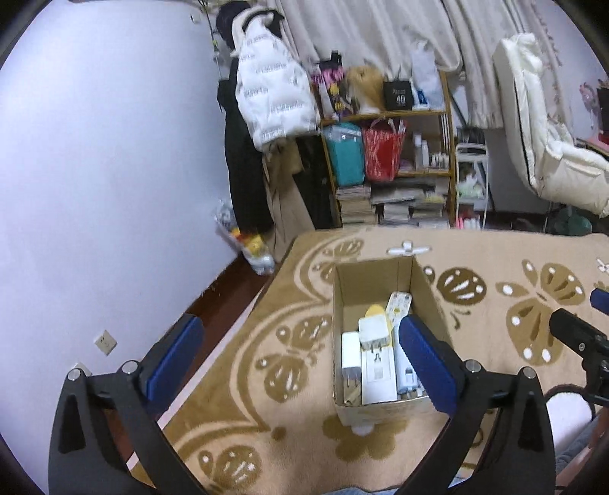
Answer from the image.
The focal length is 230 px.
Tell me which of pixel column 233, row 144 and the white carton at column 377, row 375 is more distant from the lens.
It's pixel column 233, row 144.

Looking at this photo, what's the depth of the wooden shelf at column 388, row 114?
Close to 0.95 m.

If I'm looking through this camera, how far away is pixel column 280, row 188?
It's about 1.21 m away.

What's the depth of the open cardboard box at column 371, row 284 in this frame?
Approximately 0.41 m.

Checking: how far is pixel column 246, row 201 from my camera right now?
Estimated at 1.14 m.

I want to know how far pixel column 368, row 66 is from the camera.
Pixel column 368, row 66 sits about 0.95 m away.

Next: pixel column 418, row 204 or pixel column 240, row 283, which is closer to the camera?
That would be pixel column 418, row 204.

please estimate depth for pixel column 360, row 221
Around 1.30 m.

